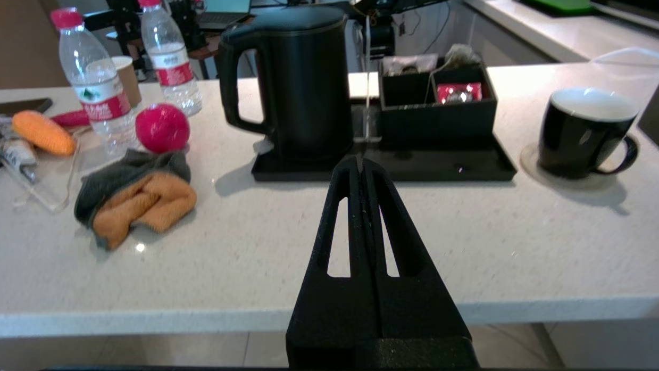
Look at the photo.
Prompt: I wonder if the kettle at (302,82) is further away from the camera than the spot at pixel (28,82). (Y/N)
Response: N

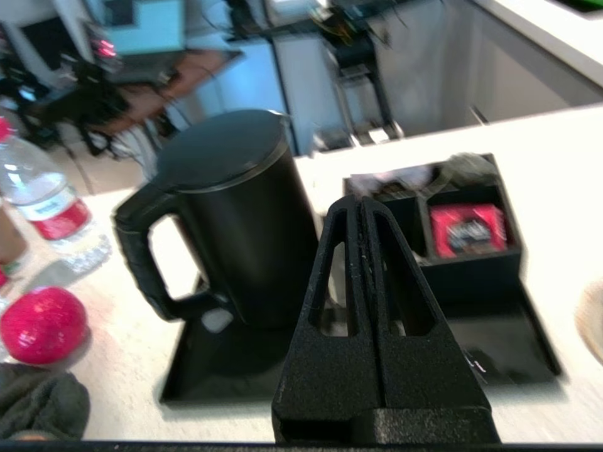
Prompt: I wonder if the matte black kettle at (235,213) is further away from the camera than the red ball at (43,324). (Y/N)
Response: N

